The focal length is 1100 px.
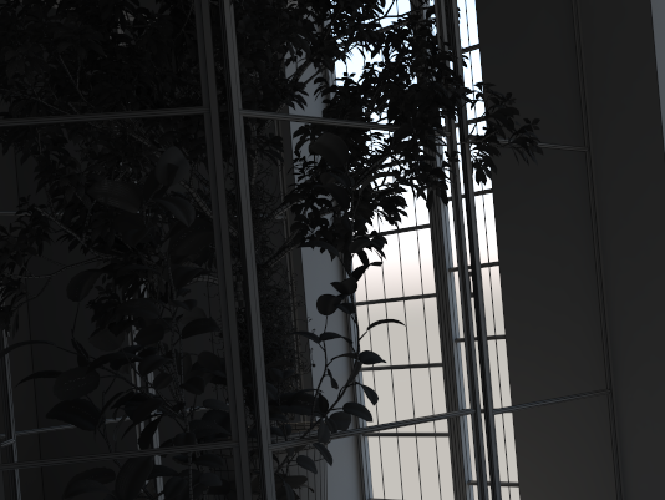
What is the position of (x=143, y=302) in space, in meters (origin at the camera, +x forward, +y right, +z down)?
(3.69, -0.62, 0.17)

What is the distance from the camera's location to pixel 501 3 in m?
5.54

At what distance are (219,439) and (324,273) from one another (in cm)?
291

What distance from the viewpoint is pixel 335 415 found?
13.0 ft

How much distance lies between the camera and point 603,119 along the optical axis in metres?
5.10

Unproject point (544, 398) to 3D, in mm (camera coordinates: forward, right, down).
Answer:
(5347, 1044, 728)

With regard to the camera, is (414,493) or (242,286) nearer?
(242,286)

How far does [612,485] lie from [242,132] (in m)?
2.57

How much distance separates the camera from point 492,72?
5.58 meters

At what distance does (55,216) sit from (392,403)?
3.16 m

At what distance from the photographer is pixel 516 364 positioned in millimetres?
5479

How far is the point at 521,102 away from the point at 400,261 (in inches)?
66.3

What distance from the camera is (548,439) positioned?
5.33m

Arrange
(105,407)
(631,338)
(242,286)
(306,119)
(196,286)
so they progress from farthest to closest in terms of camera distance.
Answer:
(196,286) > (631,338) > (105,407) > (306,119) > (242,286)

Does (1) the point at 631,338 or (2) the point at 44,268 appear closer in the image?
(1) the point at 631,338

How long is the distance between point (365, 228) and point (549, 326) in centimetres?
134

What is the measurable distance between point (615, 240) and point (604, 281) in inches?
7.9

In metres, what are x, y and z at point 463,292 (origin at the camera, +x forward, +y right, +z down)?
(4.41, 0.53, 0.17)

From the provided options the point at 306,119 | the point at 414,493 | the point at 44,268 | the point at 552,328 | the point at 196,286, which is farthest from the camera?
the point at 44,268

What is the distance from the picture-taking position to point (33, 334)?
947 centimetres

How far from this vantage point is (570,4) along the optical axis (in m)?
5.23

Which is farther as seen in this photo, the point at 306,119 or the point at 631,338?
the point at 631,338

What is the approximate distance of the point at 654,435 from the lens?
490 cm
